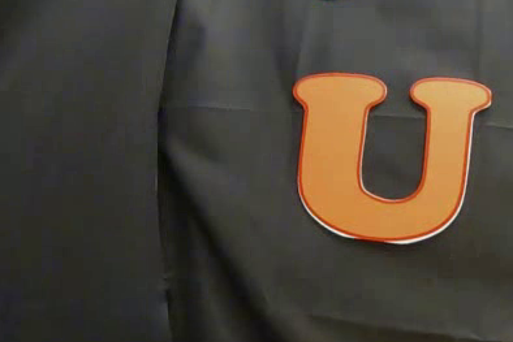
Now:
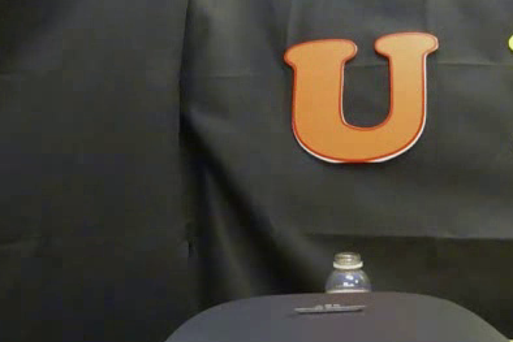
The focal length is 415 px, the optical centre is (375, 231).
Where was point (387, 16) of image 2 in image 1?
[429, 52]
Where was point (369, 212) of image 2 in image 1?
[382, 300]
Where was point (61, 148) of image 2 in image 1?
[18, 200]
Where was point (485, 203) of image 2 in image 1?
out of view
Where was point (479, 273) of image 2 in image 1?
out of view
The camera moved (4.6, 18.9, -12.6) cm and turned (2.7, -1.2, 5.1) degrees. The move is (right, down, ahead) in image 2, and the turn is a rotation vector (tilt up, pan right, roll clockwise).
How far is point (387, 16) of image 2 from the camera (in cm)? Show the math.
Match in image 1: (429, 52)
Lens distortion: too large to triangulate
Depth ≈ 72.3 cm
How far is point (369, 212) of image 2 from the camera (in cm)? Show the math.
Match in image 1: (382, 300)
Lens distortion: too large to triangulate
Depth ≈ 75.2 cm
